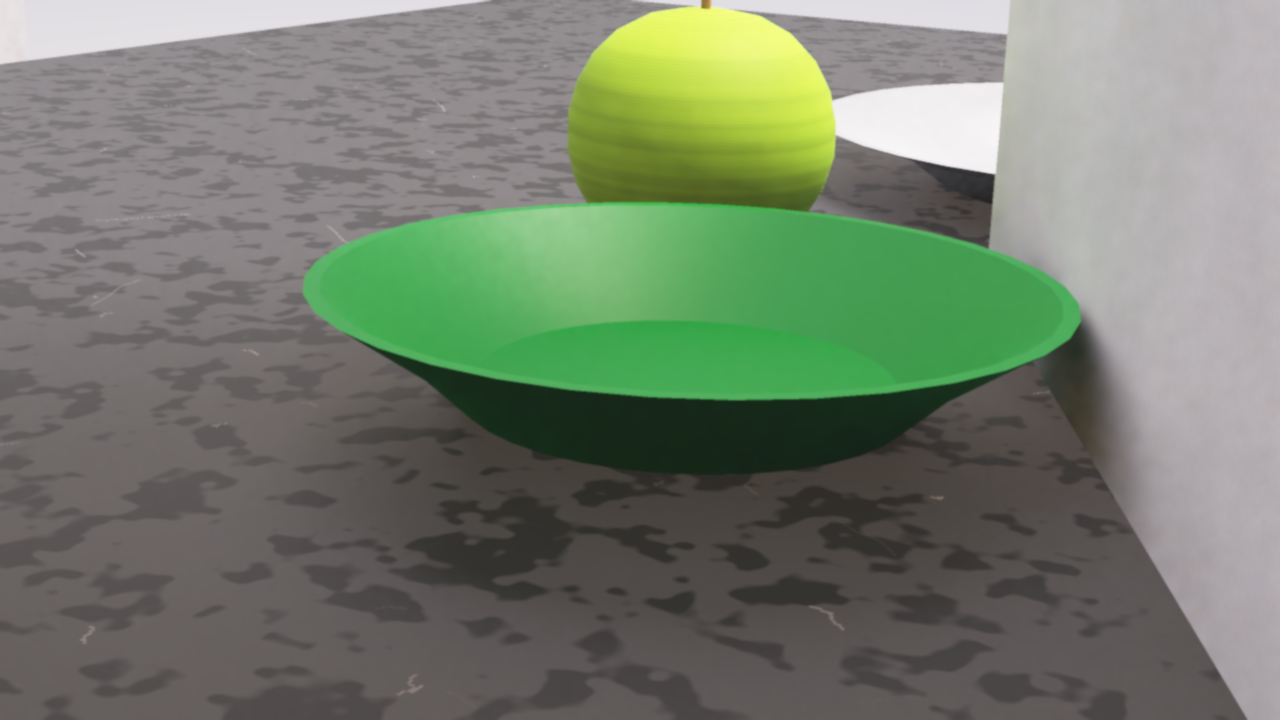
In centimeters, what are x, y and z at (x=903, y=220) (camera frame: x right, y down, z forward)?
(7.2, -3.8, 51.0)

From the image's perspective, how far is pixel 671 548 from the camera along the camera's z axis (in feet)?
0.92

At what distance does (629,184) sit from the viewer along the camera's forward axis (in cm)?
43.2

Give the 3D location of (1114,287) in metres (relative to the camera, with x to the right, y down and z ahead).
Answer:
(0.079, -0.012, 0.313)

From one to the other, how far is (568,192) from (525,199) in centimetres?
1.6

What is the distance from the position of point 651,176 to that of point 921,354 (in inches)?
3.79

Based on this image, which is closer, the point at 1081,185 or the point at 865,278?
the point at 1081,185

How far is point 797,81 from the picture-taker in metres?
0.43

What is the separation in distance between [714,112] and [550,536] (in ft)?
0.54

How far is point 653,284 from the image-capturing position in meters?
0.40

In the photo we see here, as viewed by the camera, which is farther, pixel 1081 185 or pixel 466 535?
pixel 1081 185

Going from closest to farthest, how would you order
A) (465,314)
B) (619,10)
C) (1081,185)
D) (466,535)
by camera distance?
1. (466,535)
2. (1081,185)
3. (465,314)
4. (619,10)

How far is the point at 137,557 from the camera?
27.2 cm

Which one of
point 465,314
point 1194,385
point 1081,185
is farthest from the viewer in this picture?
point 465,314

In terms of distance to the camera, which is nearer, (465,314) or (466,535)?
(466,535)

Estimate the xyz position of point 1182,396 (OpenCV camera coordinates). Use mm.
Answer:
(78, 5, 269)

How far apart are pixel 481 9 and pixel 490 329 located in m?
0.64

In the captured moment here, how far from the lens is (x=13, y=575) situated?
264 millimetres

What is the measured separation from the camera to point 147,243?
1.501ft

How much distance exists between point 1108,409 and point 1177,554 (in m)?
0.05

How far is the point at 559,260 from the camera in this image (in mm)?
395

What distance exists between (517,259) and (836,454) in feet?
0.34

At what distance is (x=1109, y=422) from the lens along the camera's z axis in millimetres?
313
